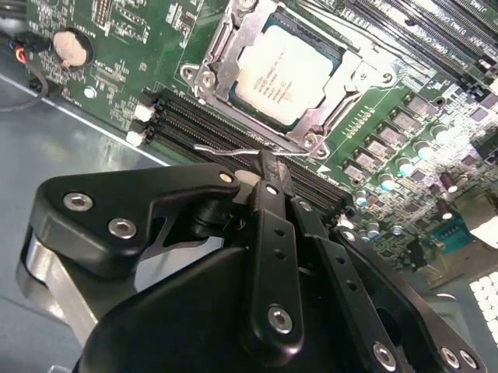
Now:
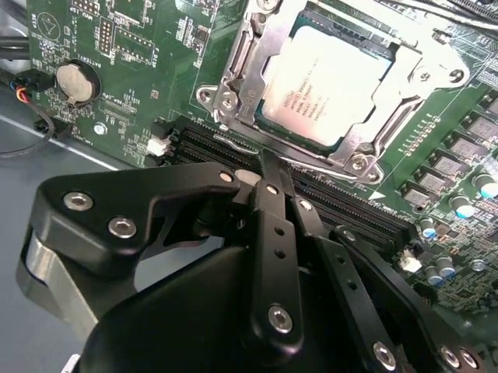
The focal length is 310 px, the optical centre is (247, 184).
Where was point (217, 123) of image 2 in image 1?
[197, 97]
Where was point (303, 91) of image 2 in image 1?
[270, 78]
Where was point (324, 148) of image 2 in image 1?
[283, 126]
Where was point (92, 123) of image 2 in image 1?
[83, 87]
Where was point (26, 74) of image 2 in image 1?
[24, 36]
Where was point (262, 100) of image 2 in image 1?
[236, 82]
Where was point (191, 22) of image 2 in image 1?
[180, 8]
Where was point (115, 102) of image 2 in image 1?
[106, 70]
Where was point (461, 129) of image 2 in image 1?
[388, 120]
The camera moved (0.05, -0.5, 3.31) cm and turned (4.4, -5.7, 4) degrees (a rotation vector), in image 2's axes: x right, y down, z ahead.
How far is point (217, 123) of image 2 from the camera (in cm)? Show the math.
Match in image 1: (197, 97)
Lens distortion: small
Without the rotation = (197, 97) rotated by (-4.4, 5.7, -4) degrees = (224, 126)
Parallax in x = 224 − 217 = 7 px, too small to triangulate
Depth ≈ 16.0 cm
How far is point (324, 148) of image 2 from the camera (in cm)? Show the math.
Match in image 1: (283, 126)
Lens distortion: small
Without the rotation = (283, 126) rotated by (-4.4, 5.7, -4) degrees = (311, 146)
Parallax in x = 311 − 324 = -13 px
Pixels from centre = 311 − 247 = 64 px
Depth = (focal length × move right − pixels from centre × move ahead) ÷ parallax = (310 × 0.05 − 64 × 3.31) ÷ (-13) = (15.5 − 211.84) ÷ (-13) = -196.34 ÷ (-13) = 15.1 cm
